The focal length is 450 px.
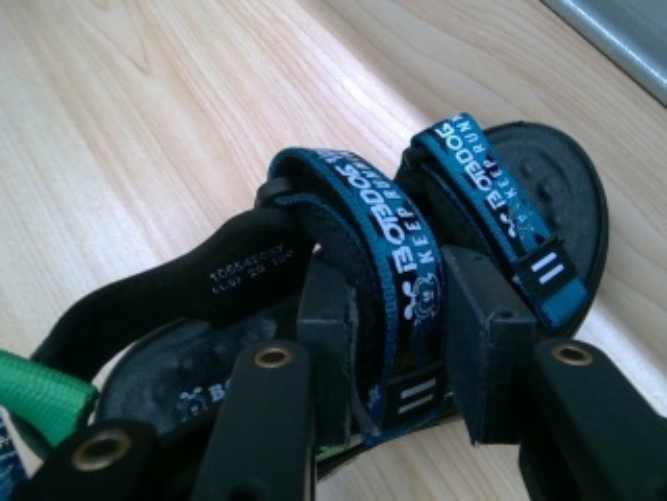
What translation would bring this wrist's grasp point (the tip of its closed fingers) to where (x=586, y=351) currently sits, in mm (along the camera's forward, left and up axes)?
(-45, -23, -9)

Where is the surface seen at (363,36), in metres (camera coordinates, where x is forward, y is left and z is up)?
(0.216, -0.015, 0.103)

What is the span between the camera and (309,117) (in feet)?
0.68

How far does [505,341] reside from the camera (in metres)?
0.07

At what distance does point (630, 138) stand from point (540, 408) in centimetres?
17.2

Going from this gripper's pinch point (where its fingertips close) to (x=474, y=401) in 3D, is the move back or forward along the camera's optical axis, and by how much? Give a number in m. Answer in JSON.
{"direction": "back", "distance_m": 0.037}

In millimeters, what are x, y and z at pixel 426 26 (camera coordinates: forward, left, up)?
(214, -45, 107)

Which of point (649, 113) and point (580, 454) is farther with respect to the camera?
point (649, 113)

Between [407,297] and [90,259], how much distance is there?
16.6 cm

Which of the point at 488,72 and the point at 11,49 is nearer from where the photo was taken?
the point at 488,72

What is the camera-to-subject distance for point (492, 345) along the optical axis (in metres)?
0.07

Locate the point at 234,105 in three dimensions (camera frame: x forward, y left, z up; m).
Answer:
(0.214, 0.046, 0.068)

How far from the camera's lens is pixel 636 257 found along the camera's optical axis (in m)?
0.17

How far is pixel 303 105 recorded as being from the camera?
0.21 m

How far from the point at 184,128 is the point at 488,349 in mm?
186

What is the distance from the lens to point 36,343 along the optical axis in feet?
0.64

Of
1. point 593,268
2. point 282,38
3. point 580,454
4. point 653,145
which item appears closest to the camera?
point 580,454

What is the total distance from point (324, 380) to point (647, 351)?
0.491 ft

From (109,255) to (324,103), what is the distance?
0.12 metres

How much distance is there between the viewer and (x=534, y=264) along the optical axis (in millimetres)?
104

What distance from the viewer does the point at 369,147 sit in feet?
0.66

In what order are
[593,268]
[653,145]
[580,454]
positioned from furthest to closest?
[653,145], [593,268], [580,454]

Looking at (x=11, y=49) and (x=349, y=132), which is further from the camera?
(x=11, y=49)

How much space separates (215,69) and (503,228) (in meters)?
0.17

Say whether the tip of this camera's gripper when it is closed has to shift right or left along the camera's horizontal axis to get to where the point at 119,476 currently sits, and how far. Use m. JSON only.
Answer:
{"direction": "left", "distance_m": 0.039}

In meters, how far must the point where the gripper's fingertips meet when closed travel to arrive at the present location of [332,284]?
0.03

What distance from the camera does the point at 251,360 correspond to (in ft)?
0.23
